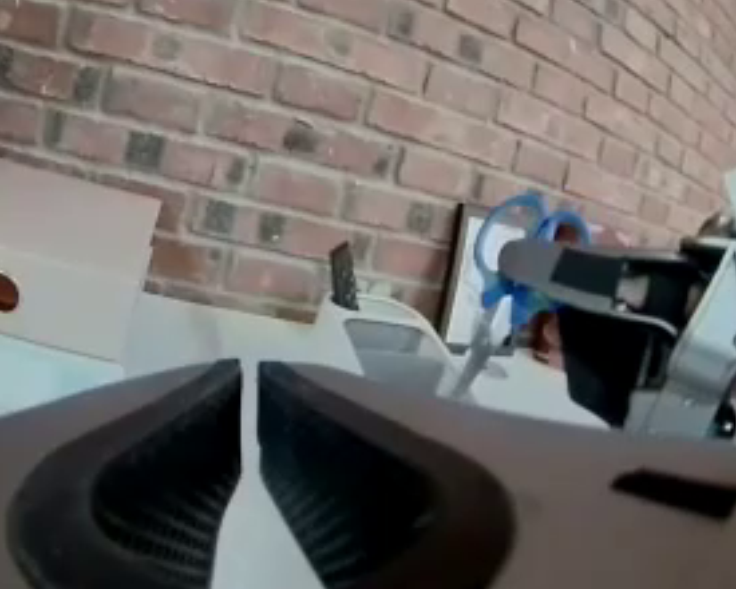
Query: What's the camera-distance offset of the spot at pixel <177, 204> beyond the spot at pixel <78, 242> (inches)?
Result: Roughly 7.9 in farther from the camera.
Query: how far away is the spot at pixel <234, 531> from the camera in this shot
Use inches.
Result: That's 9.3 in.
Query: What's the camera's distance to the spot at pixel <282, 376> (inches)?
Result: That's 4.3 in.
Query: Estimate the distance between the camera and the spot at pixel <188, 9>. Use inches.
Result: The depth is 12.9 in.
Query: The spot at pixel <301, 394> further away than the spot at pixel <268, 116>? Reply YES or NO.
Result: NO
